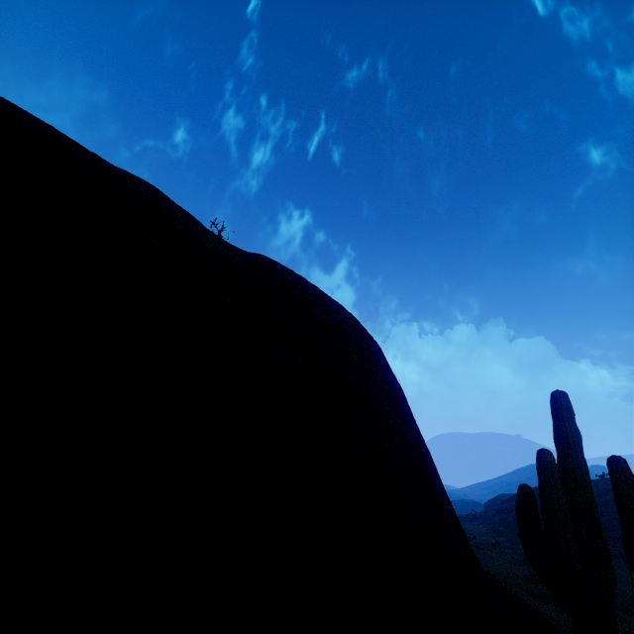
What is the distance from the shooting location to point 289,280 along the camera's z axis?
5.44m

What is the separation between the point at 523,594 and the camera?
9188 mm

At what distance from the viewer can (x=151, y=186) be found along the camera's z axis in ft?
20.4

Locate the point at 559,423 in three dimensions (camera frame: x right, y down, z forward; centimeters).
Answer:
(440, 193, 575)

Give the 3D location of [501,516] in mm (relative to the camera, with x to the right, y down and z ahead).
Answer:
(17002, 18369, 29172)

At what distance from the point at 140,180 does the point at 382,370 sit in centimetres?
569

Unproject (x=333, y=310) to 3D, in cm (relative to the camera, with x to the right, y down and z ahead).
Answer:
(25, -10, 493)

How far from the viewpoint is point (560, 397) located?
233 inches

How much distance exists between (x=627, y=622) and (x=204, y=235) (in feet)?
44.4

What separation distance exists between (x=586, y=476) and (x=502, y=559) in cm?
1392

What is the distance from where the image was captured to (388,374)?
4.29m

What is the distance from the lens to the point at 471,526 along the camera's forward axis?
29.9 meters

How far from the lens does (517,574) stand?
478 inches

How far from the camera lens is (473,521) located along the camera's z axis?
33719 millimetres

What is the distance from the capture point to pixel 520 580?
1070 centimetres
